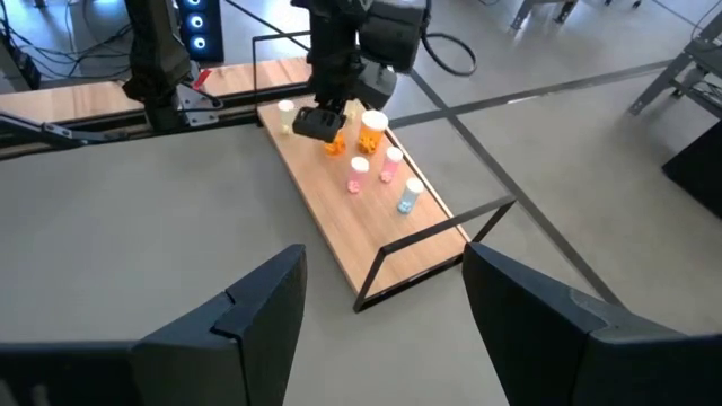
Operator: Ignoring left-right and up-down, how far ahead of the fingers along the tool axis is the round white cap near (414, 185)? (Unit: millimeters) Tell me briefly.
Robot: That'd be 421 millimetres.
Operator: hmm, the round white cap near (414, 185)... left of my hand or right? Tell me briefly.
Robot: My answer: right.
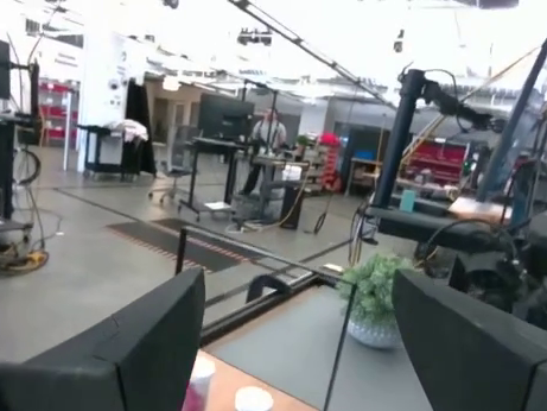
Operator: Ignoring left-right and up-down, how far ahead of the fingers along the tool axis is the white cap near (253, 398)? (Unit: millimeters) Tell me briefly.
Robot: That'd be 137 millimetres.
Operator: hmm, the white cap near (253, 398)... left of my hand or right? Tell me briefly.
Robot: My answer: left.
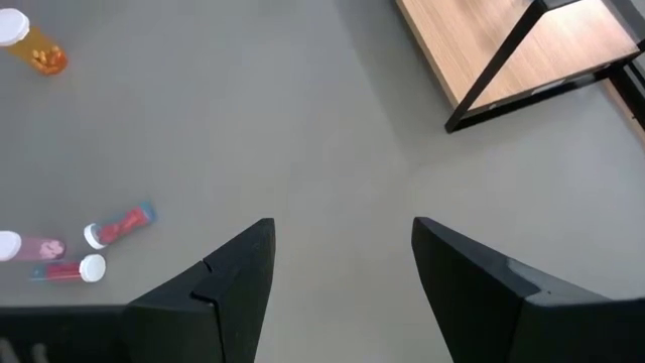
Operator: Ignoring left-right and up-down, how far ahead of the fingers along the tool axis is the pink bottle near (21, 248)? (Unit: millimeters) Tell me briefly.
Robot: That'd be 161 millimetres.
Operator: hmm, the pink bottle near (21, 248)... left of my hand or right? Tell me briefly.
Robot: My answer: left.
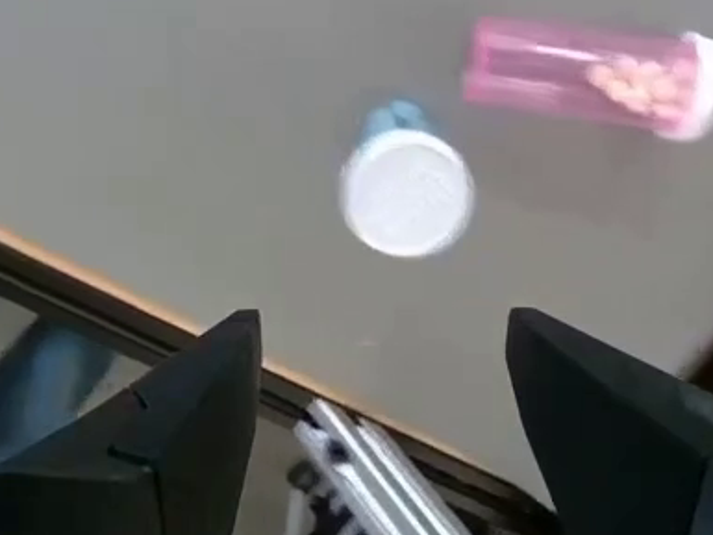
Operator: Ignoring left-right and up-down, how far ahead of the fingers along the tool axis is the pink bottle near (647, 82)? (Unit: millimeters) Tell me briefly.
Robot: That'd be 63 millimetres.
Operator: hmm, the pink bottle near (647, 82)... left of my hand or right? Tell me briefly.
Robot: My answer: right.
